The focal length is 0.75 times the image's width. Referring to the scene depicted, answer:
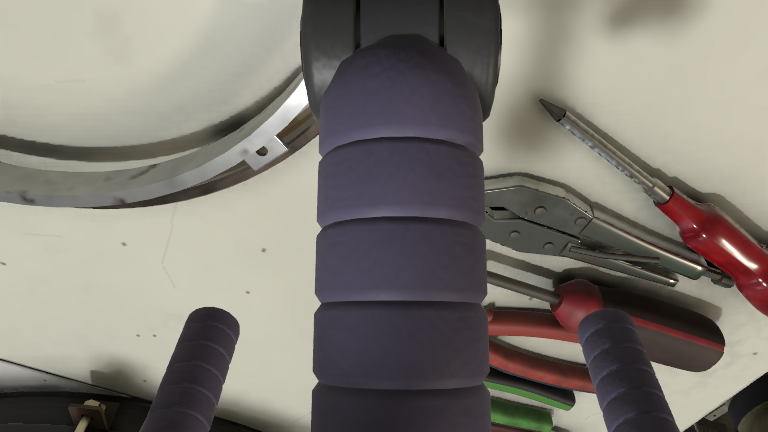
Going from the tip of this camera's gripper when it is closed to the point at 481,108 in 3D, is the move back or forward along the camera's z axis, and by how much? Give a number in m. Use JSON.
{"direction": "back", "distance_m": 0.085}

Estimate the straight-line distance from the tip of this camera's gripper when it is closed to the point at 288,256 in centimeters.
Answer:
21.1

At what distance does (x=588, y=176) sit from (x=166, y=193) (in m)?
0.20

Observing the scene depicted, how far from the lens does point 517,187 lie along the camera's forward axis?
11.15 inches

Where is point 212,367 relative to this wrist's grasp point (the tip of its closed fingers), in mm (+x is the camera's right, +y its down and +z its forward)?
(-45, 31, 3)

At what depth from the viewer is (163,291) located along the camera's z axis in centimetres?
35.7

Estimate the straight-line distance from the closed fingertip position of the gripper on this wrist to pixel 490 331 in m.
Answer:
0.23

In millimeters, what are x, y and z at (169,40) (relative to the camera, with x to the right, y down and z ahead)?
(-95, -78, 258)

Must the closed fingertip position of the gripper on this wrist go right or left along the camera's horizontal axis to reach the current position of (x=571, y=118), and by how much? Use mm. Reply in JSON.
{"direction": "right", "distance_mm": 80}

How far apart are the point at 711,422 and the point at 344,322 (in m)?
1.99

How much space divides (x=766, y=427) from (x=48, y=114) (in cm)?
83.3

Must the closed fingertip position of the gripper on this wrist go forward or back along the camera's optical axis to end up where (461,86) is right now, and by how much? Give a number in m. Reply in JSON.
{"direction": "back", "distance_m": 0.088}

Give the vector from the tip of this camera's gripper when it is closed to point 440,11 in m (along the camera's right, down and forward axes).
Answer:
(0.000, -0.021, -0.086)

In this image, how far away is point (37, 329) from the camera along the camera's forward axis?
38.5 cm

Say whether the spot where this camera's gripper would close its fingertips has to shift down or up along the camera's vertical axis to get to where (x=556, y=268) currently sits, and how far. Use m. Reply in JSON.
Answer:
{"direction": "down", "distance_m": 0.025}

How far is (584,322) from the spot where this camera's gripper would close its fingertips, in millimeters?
51

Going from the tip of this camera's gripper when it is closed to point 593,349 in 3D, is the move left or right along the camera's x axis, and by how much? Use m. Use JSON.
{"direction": "right", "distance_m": 0.045}

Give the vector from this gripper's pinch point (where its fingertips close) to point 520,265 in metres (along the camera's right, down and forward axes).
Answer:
(0.072, 0.024, 0.196)

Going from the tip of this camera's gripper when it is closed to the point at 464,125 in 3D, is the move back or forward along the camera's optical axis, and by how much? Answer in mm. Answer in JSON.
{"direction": "back", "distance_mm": 88}

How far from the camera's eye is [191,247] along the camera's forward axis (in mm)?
333
